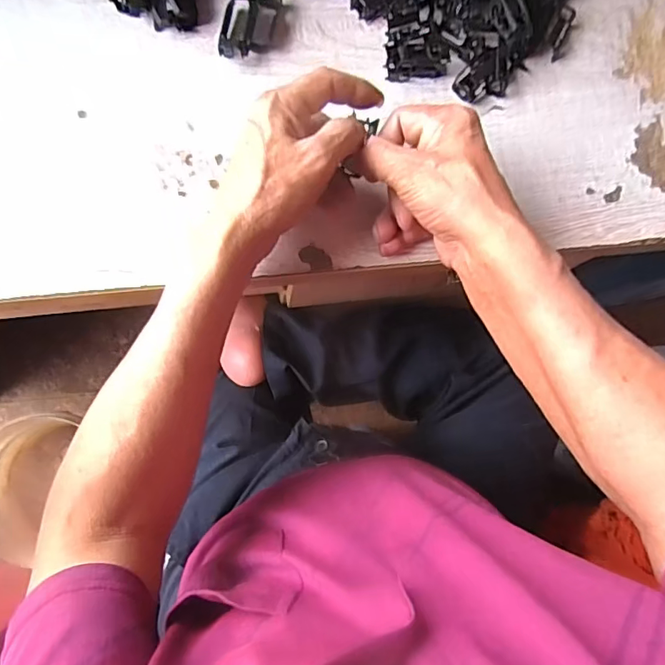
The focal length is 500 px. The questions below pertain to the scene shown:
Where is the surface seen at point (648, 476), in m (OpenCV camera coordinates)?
(0.182, 0.086, 0.303)

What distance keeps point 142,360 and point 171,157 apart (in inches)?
6.81

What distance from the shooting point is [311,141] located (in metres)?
0.334

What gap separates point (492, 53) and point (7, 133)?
38.1 centimetres

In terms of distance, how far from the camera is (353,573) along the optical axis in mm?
281

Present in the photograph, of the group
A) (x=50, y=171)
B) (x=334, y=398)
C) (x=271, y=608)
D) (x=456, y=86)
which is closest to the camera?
(x=271, y=608)

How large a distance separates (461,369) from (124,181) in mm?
394

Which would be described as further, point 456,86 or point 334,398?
point 334,398

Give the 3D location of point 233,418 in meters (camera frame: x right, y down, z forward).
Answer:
(-0.114, 0.099, 0.556)

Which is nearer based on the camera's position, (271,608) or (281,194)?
(271,608)

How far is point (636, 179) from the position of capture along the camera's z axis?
46.8 cm

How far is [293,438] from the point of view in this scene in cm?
51.4

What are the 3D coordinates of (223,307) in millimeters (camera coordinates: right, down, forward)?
(-74, -15, 339)

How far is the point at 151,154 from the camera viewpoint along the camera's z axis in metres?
0.401

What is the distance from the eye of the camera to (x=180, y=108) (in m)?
0.413

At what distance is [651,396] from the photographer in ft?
1.013

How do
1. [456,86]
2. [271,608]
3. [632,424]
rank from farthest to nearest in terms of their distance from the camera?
[456,86] > [632,424] > [271,608]

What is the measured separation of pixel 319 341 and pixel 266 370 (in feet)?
0.229

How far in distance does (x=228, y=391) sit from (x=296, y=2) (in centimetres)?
36.3

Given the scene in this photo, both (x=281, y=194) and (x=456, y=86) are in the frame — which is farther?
(x=456, y=86)

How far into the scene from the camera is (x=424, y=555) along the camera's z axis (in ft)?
0.934

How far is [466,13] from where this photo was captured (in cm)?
45.9

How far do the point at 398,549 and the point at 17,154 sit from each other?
1.295 ft
